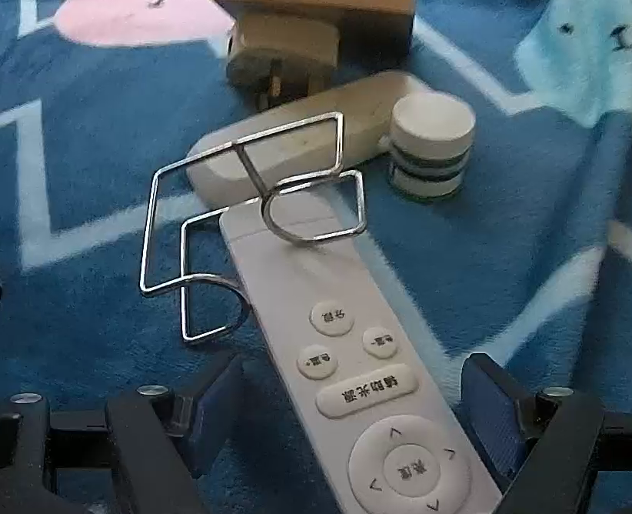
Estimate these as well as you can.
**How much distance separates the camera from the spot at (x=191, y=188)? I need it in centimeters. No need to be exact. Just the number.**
22

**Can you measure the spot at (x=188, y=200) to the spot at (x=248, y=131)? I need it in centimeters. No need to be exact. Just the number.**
4

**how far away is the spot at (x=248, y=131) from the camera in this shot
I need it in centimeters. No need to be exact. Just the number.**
23

